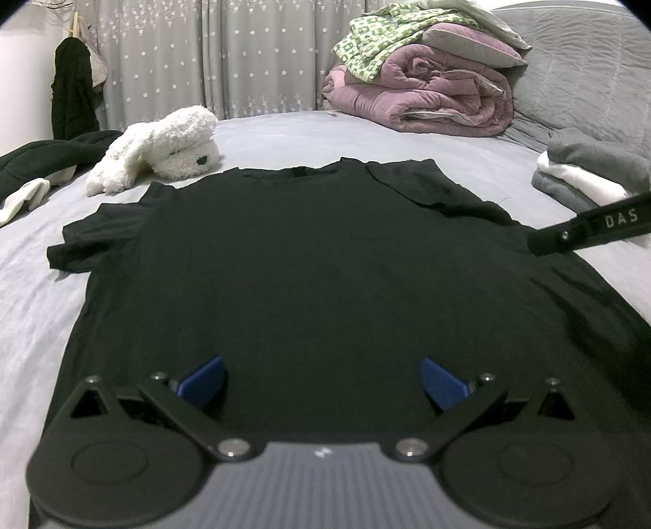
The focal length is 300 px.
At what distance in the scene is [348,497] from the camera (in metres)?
0.04

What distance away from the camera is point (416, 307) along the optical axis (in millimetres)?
177

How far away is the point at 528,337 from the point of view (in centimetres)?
15.2

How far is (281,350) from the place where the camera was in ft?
0.50

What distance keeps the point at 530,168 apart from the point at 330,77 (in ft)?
5.99

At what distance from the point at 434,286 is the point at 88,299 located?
0.803 feet

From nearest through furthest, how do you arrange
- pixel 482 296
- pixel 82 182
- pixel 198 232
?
pixel 482 296, pixel 198 232, pixel 82 182

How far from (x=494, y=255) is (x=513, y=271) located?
24 mm

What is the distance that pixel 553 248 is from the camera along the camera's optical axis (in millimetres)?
161

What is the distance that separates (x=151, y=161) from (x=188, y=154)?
67mm

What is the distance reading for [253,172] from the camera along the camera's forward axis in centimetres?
39.8

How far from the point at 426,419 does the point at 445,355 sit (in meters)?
0.04

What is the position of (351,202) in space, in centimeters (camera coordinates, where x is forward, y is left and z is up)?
(30.8, -3.0, 8.7)

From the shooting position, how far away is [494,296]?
18.4 cm

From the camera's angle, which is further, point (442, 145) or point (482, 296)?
point (442, 145)

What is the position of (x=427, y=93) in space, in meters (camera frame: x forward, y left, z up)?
(0.752, -0.319, 0.588)

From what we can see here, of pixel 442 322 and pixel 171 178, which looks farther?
pixel 171 178

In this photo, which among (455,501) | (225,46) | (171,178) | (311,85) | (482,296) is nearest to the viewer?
(455,501)

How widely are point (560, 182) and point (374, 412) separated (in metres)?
0.50

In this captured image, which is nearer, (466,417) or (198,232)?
(466,417)

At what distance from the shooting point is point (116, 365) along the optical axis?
0.14 m

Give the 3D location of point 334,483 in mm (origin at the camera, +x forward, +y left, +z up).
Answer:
(48, -2, -37)

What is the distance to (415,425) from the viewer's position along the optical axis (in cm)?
11.5
